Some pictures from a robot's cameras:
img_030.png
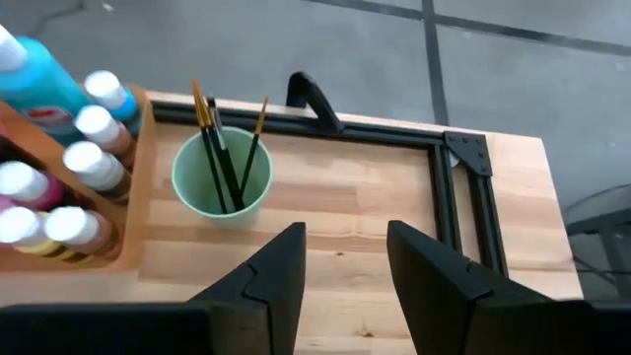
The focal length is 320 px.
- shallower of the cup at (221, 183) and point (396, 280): point (396, 280)
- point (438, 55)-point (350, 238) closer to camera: point (350, 238)
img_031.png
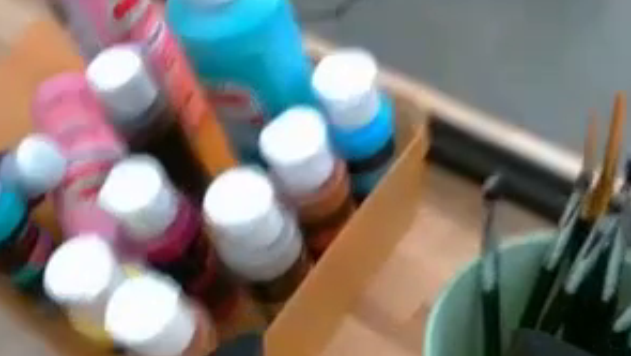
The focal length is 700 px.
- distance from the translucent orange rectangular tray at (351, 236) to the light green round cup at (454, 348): 0.09 meters
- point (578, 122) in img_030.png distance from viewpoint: 1.70 meters
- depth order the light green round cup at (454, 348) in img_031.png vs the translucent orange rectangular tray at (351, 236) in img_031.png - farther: the translucent orange rectangular tray
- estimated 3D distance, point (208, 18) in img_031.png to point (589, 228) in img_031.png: 0.16 meters
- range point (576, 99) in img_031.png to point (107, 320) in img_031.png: 1.34 meters
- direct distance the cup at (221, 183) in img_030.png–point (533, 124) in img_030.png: 1.80 meters
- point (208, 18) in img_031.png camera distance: 0.27 meters
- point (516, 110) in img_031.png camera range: 1.44 meters
